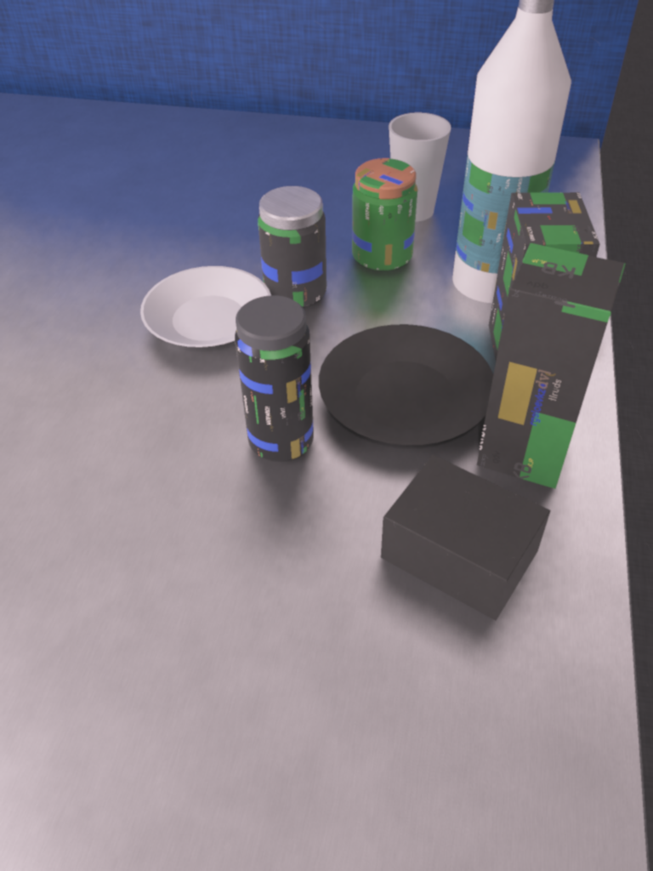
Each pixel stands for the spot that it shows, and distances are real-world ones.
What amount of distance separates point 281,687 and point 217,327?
424 mm

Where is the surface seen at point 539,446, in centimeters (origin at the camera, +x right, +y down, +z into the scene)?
(18.3, 0.9, 67.5)

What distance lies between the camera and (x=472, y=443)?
0.743m

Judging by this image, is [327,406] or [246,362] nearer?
[246,362]

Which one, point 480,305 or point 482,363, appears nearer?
point 482,363

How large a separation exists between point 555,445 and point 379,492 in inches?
6.21

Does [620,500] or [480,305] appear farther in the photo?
[480,305]

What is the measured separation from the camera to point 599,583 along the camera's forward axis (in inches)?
25.03

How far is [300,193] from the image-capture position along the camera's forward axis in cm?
83.4

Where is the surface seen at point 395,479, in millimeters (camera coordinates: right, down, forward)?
(63, 40, 714)

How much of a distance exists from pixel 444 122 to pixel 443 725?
2.327 feet

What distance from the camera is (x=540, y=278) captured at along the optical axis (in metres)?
0.586

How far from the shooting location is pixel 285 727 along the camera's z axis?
1.834 feet

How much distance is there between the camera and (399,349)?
82.2cm

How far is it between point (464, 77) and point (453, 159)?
0.143 metres

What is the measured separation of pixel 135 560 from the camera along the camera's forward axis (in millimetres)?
659

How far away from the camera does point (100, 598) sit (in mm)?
634
